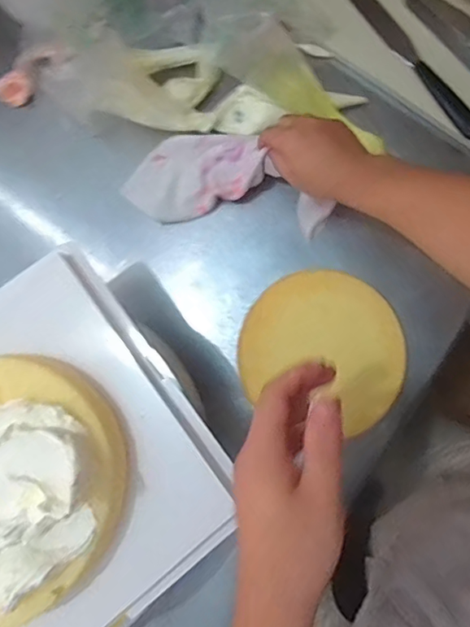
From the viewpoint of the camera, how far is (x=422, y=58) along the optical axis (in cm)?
57.7

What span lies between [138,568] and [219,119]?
19.07 inches

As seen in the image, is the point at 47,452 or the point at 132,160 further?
the point at 132,160

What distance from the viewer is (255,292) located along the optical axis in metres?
0.62

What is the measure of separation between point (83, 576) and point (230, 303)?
0.981ft

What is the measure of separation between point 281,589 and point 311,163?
1.110ft

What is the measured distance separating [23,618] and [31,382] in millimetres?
156

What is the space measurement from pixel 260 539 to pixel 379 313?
0.32m

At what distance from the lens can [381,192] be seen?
0.42 metres

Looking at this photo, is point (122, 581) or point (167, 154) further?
point (167, 154)

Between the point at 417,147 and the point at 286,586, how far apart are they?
53.2 cm

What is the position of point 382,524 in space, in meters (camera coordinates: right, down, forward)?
(0.141, 0.190, 0.505)

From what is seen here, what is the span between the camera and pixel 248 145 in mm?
575

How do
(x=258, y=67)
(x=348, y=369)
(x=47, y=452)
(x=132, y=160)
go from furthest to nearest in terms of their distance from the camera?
(x=132, y=160) > (x=348, y=369) > (x=258, y=67) > (x=47, y=452)

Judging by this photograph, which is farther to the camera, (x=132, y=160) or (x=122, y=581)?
(x=132, y=160)

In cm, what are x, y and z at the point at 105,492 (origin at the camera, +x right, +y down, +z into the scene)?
(-9.2, 12.6, 42.5)

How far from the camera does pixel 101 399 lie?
17.85 inches

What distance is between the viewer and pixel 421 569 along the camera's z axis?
34.5 centimetres

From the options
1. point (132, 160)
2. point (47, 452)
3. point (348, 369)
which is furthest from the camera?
point (132, 160)

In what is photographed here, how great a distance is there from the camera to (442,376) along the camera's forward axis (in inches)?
51.75

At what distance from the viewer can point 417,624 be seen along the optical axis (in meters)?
0.31

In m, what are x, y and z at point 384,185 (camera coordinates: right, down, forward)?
(0.130, -0.112, 0.421)

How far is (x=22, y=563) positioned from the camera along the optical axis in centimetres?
40.9
